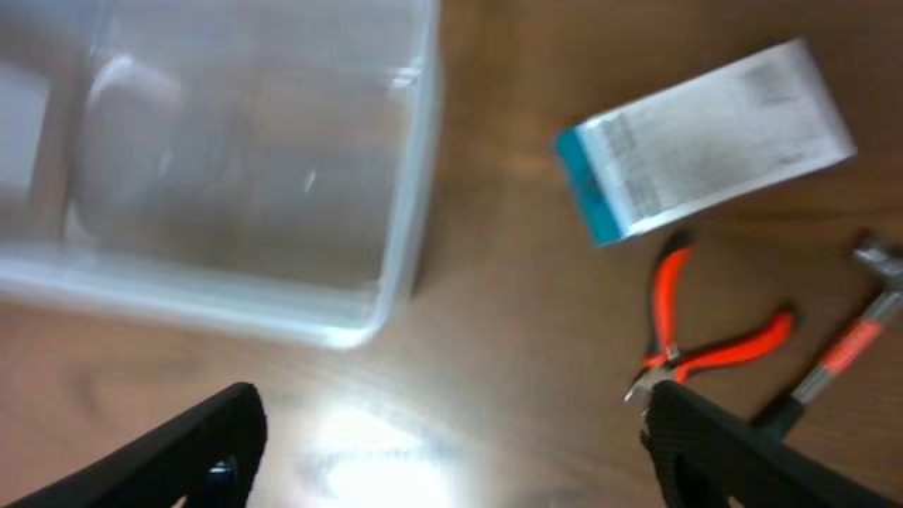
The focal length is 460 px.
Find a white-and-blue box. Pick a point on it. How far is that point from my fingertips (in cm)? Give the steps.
Where the fingertips would meet: pixel (446, 420), depth ~ 9.5 cm
White-and-blue box: pixel (706, 134), depth ~ 26.7 cm
Ahead = object depth - fingertip depth = 26.7 - 9.5 = 17.2 cm
Right of the fingertips ~ 15.2 cm
Down from the fingertips ~ -10.4 cm
Distance = sqrt(ahead**2 + right**2 + down**2) = sqrt(17.2**2 + 15.2**2 + (-10.4)**2) = 25.2 cm
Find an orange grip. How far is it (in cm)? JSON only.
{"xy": [847, 346], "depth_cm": 26.0}
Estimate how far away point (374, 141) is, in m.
0.32
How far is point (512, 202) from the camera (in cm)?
30.4
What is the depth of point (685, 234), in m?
0.29
